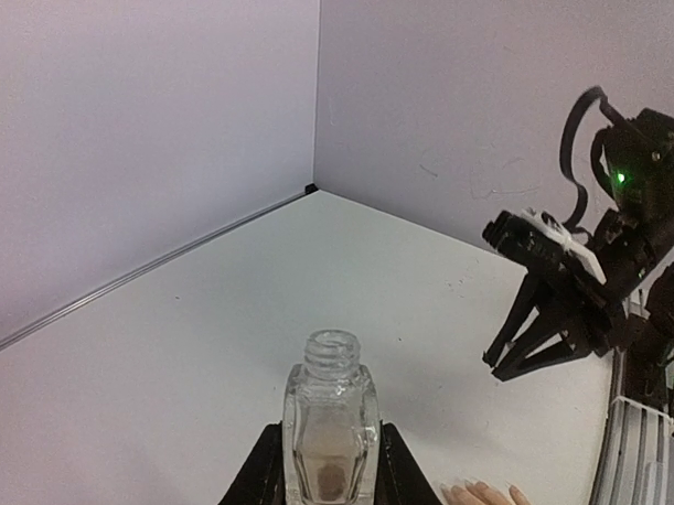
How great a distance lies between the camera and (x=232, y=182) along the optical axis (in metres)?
0.746

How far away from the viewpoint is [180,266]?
60.9 cm

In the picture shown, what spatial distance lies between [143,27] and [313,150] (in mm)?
530

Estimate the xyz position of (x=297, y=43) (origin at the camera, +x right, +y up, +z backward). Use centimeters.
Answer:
(-8.6, 45.7, -73.4)

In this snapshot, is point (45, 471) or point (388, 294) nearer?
point (45, 471)

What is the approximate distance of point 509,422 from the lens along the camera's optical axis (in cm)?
37.2

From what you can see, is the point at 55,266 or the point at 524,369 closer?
the point at 524,369

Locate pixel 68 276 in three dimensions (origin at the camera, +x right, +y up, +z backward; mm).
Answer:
(-442, -41, -511)

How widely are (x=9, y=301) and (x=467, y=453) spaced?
666 mm

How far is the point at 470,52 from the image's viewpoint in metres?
0.600

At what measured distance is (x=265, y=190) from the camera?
83.4 cm

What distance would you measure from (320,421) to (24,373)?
52.3 cm

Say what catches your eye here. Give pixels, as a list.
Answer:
- small clear glass bottle [330,425]

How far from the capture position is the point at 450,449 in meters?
0.347

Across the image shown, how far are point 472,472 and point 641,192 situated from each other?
0.301 meters

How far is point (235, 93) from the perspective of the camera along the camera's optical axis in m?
0.664

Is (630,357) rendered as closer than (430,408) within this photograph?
No

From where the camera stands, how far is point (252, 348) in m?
0.462
